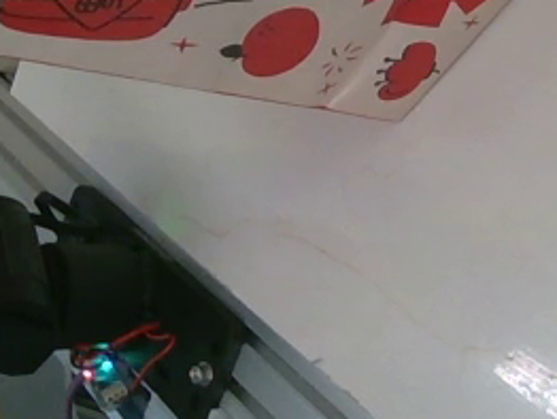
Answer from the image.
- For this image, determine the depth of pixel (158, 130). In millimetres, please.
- approximately 567 mm
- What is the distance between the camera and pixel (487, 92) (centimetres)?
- approximately 37.6 cm
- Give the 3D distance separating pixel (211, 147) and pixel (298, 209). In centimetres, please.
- approximately 8.8 cm
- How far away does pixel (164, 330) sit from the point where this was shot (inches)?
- approximately 20.5 in
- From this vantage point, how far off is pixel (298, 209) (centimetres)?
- approximately 46.4 cm
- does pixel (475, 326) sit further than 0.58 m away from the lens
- no
